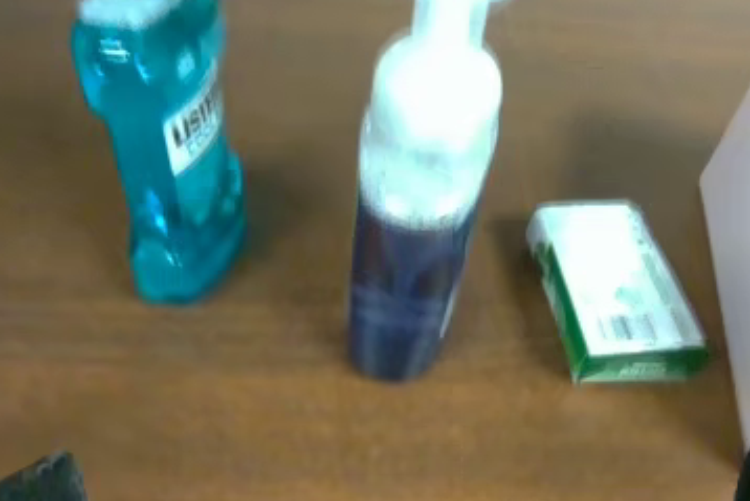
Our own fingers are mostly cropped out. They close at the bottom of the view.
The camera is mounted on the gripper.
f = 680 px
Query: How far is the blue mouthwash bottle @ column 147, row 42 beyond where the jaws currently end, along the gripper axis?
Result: 149 mm
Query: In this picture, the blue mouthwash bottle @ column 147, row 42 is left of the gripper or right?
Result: Left
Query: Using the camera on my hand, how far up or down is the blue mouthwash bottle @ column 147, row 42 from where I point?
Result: Up 36 mm
